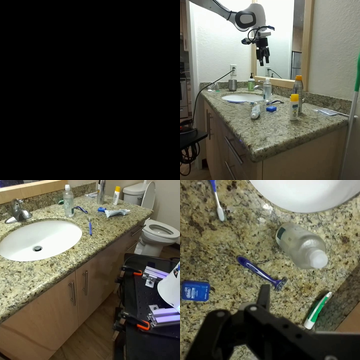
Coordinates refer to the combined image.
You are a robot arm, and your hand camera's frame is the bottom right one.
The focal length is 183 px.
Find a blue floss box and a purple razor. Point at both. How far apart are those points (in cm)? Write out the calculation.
Blue floss box: at (195, 290), depth ≈ 37.1 cm
Purple razor: at (257, 270), depth ≈ 39.1 cm
Difference in the image plane ≈ 12.9 cm
Depth difference = 39.1 - 37.1 = 2.0 cm
Distance = √(difference in the image plane² + depth difference²) = √(12.9² + 2.0²) = 13.1 cm
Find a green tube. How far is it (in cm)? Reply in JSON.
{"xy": [316, 311], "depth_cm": 46.9}
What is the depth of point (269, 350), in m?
0.096
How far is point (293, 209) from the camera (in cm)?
38.1
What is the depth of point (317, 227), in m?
0.402
